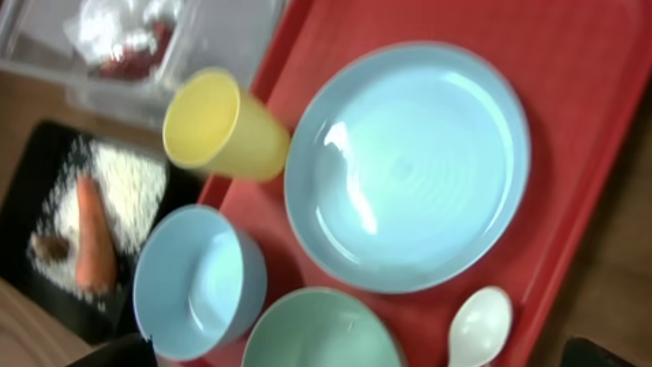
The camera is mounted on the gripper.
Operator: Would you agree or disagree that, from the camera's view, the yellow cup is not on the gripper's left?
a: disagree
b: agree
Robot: a: disagree
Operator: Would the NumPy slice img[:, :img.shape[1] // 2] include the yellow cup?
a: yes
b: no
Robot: a: yes
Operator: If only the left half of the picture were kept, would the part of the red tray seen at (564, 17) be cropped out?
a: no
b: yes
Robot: b: yes
